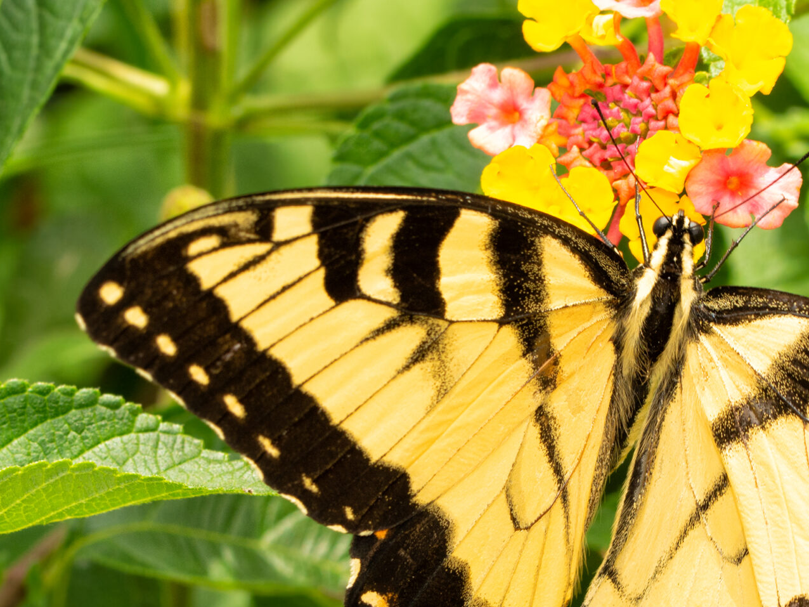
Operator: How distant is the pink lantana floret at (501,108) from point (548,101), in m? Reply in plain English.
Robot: The actual distance between point (548,101) and the pink lantana floret at (501,108) is close to 0.004 m.
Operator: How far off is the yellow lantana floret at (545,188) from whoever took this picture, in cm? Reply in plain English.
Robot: Measured from the camera, the yellow lantana floret at (545,188) is 16.5 cm away.
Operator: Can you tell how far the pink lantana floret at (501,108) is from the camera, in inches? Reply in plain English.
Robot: Seen from the camera, the pink lantana floret at (501,108) lies at a depth of 6.4 in.
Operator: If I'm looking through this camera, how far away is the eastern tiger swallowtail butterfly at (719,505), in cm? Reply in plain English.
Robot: From where the picture was taken, the eastern tiger swallowtail butterfly at (719,505) is about 17.3 cm away.
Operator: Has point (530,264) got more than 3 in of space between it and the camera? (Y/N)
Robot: Y
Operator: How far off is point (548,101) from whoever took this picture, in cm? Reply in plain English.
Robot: Measured from the camera, point (548,101) is 16.2 cm away.
